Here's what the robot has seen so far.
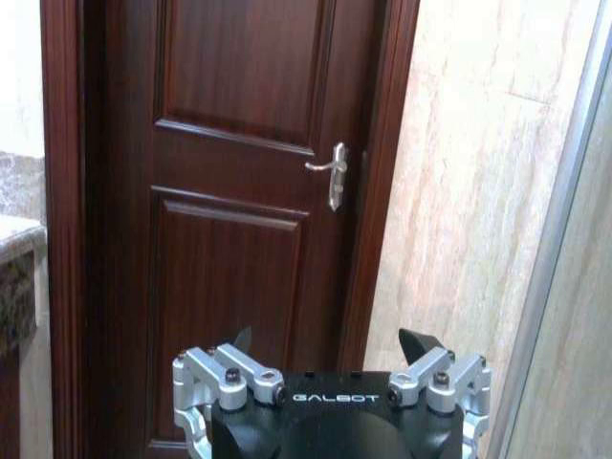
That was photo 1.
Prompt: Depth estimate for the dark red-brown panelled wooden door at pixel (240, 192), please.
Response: 841 mm

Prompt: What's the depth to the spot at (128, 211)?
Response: 809 mm

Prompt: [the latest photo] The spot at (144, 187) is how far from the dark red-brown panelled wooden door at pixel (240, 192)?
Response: 243 mm

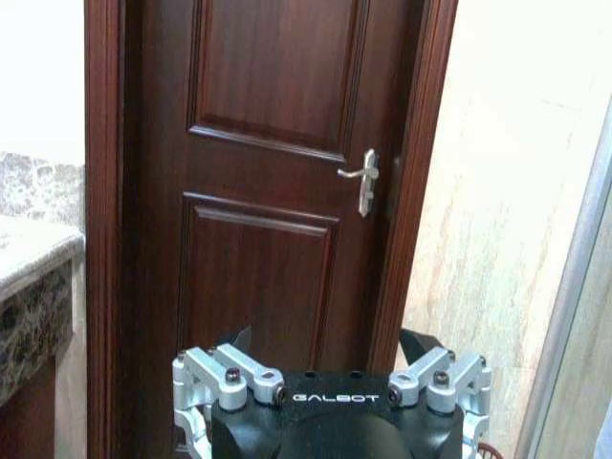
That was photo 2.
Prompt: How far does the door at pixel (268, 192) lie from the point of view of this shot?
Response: 837 mm

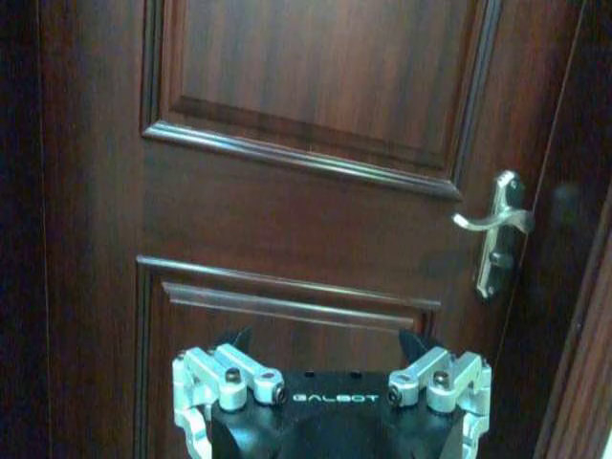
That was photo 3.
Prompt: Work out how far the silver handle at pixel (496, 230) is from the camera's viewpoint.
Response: 435 mm

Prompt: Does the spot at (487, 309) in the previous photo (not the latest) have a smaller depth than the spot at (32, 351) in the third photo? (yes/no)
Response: no

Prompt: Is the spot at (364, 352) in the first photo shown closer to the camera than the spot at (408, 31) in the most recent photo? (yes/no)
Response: no

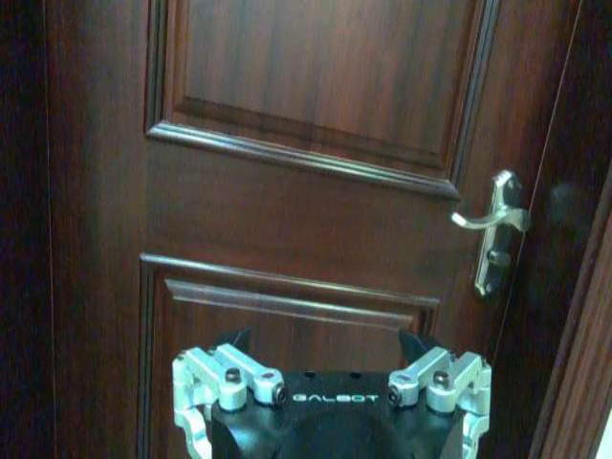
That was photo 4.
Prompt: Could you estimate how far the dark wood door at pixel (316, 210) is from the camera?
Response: 427 mm

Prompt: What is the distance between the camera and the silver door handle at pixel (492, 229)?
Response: 443 mm

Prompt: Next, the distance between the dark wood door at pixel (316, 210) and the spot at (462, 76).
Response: 237 mm

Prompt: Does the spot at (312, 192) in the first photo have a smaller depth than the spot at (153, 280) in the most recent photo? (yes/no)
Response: no

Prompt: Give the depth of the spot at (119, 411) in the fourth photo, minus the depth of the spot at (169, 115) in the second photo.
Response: -324 mm

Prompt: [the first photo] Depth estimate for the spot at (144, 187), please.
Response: 806 mm

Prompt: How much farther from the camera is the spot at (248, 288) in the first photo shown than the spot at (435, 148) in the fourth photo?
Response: 462 mm

